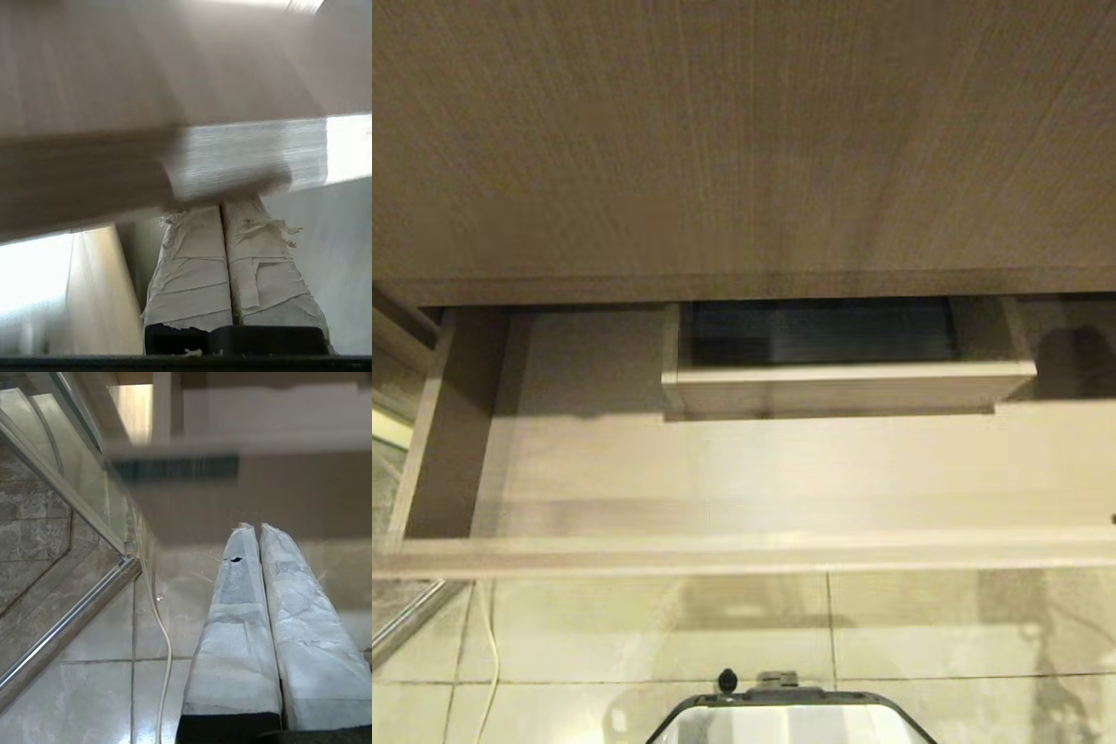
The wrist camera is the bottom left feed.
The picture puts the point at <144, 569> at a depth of 26.4 in.
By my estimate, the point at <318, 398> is 18.6 in from the camera.
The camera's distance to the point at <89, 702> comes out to 24.8 in.
